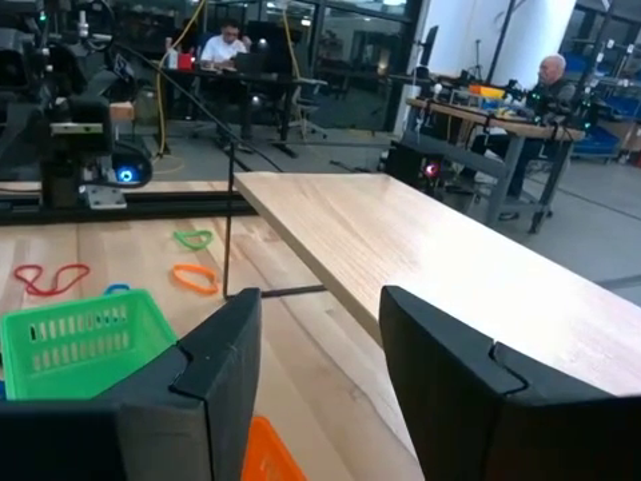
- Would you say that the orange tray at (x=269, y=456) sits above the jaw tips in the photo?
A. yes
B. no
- B
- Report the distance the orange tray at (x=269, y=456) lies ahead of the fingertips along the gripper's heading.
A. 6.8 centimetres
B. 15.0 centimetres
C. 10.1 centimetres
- C
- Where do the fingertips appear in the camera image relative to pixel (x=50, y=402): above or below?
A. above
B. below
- A
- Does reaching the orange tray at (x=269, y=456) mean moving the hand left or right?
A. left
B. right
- A
